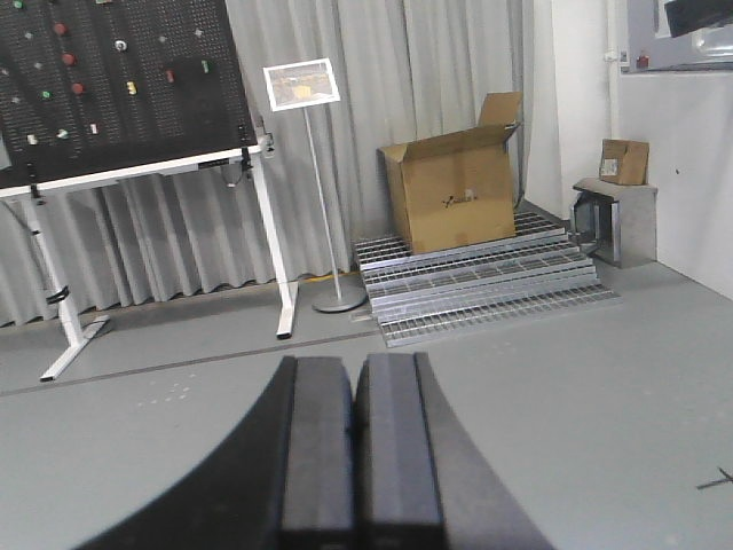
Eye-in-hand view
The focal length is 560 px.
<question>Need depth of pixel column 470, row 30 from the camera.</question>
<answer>285.0 centimetres</answer>
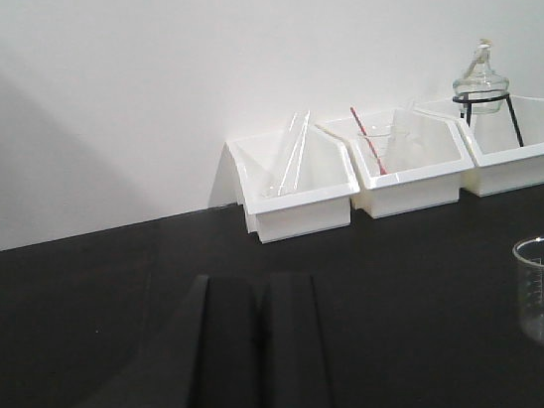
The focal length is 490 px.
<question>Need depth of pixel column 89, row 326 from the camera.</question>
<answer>53.7 centimetres</answer>
